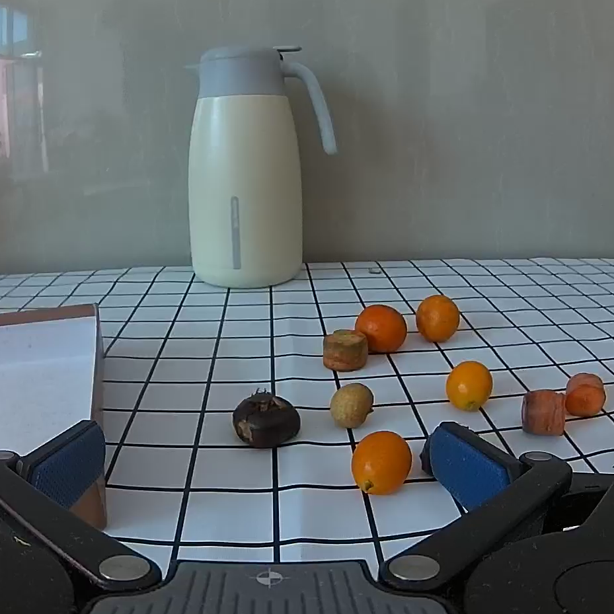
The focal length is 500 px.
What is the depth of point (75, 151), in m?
0.624
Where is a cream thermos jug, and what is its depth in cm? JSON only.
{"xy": [246, 200], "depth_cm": 52.2}
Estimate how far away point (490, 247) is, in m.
0.667
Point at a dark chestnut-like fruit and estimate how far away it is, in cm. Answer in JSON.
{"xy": [264, 421], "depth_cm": 28.2}
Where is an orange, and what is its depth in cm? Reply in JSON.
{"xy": [382, 460], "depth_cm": 23.5}
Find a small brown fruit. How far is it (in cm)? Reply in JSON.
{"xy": [353, 403], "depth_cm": 29.3}
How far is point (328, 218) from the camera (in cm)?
65.5
